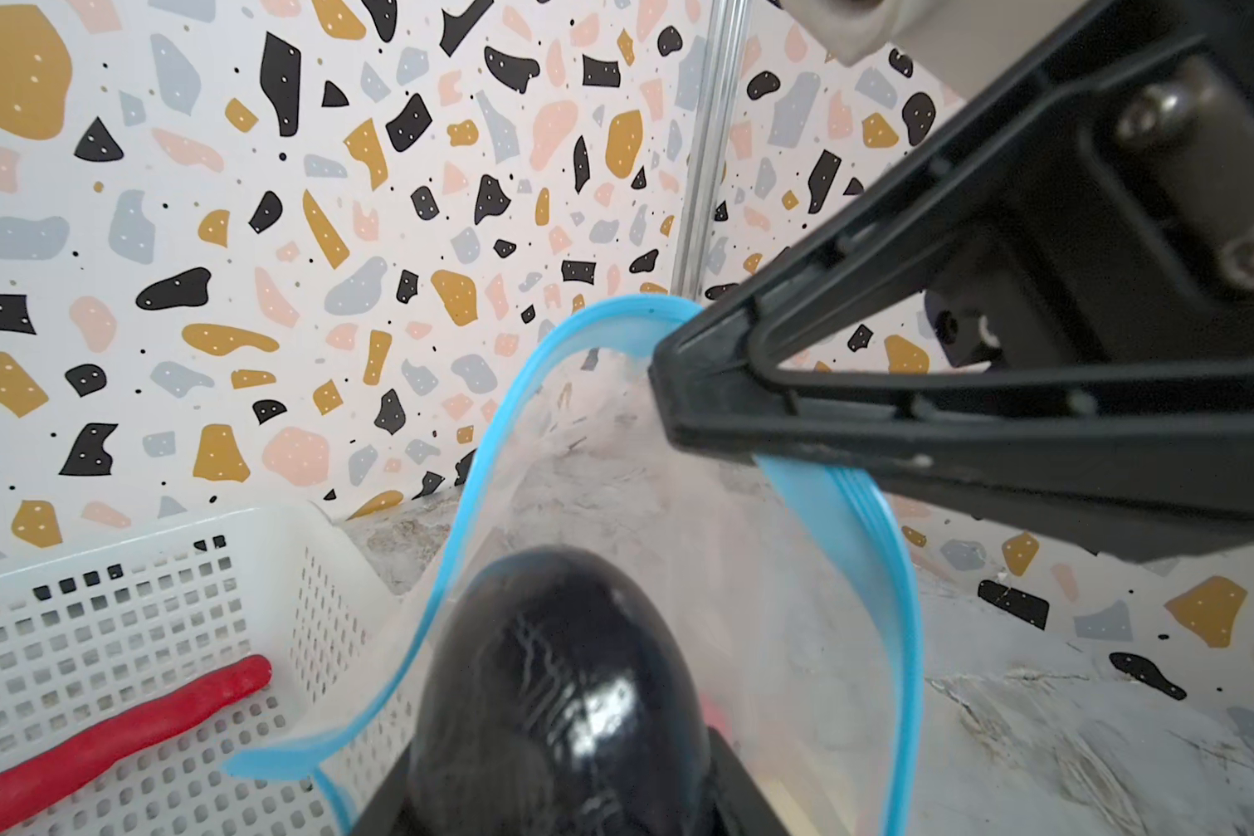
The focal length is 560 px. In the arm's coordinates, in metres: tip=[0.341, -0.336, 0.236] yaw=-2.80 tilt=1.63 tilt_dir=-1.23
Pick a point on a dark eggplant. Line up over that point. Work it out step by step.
Dark eggplant: at (553, 701)
Going straight down, the gripper lands at: (557, 772)
Offset right in the image ≈ -0.003 m
Offset up in the image ≈ -0.018 m (measured in the arm's xy plane; from this camera angle, the point appears above the landing spot)
Image right, in the arm's axes = (cos(yaw), sin(yaw)) = (cos(-2.80), sin(-2.80)) = (-0.942, -0.335)
Image up, in the arm's axes = (-sin(yaw), cos(yaw)) = (0.335, -0.942)
Move = offset right × image right + offset up × image up = -0.003 × (-0.942, -0.335) + (-0.018) × (0.335, -0.942) = (-0.003, 0.018) m
New position = tip + move = (0.341, -0.336) + (-0.003, 0.018) = (0.338, -0.318) m
Distance to move = √((-0.003)² + 0.018²) = 0.018 m
Lined up already (within 0.02 m)? 0.018 < 0.02, so yes
